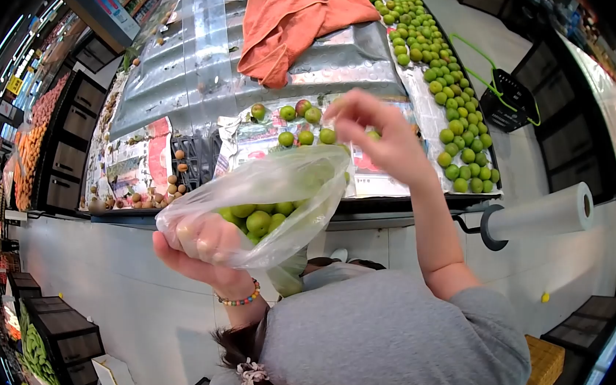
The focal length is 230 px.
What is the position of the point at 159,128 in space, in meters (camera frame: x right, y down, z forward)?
(-0.463, -0.203, 0.579)

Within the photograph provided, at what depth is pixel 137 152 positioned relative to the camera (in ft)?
1.914

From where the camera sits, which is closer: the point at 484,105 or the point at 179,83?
the point at 179,83

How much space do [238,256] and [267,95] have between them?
0.458 m

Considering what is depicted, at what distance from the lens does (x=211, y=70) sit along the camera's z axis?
0.509m

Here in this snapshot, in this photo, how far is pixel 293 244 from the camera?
23.5 centimetres

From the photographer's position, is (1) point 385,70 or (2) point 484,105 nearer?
(1) point 385,70

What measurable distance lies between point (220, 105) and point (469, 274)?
2.120 ft

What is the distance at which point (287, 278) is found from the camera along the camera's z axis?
340 millimetres

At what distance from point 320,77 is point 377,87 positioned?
143 mm

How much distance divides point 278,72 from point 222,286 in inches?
17.88

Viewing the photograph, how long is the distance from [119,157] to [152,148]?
0.195 m

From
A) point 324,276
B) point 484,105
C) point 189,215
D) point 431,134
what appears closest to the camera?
point 189,215

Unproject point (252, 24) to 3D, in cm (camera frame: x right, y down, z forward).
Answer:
(-14.3, -44.5, 46.3)

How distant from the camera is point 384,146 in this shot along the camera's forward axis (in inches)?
7.96

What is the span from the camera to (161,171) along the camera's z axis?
0.567 meters

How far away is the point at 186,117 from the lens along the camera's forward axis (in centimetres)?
56.5

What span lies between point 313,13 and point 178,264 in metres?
0.598

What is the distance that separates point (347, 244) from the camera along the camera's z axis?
4.736 feet

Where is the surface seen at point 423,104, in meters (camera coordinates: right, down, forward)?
(0.307, -0.235, 0.513)

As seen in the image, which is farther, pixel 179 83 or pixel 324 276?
pixel 179 83

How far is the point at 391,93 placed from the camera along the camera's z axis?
1.671ft

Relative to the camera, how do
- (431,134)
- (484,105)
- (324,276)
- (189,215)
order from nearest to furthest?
1. (189,215)
2. (324,276)
3. (431,134)
4. (484,105)
